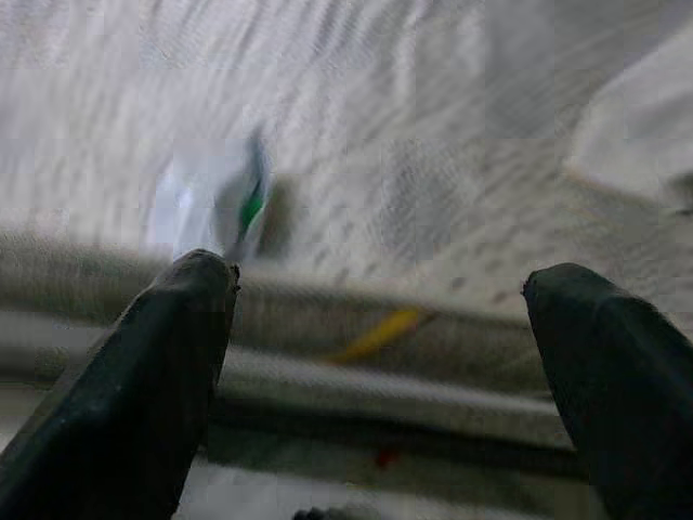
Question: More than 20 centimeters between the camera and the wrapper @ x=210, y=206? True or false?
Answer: True

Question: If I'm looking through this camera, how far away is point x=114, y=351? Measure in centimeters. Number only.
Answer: 6.2

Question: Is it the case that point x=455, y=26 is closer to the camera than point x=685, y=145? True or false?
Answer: False

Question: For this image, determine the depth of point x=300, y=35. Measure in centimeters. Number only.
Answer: 40.3

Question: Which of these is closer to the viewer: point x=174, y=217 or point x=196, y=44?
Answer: point x=174, y=217

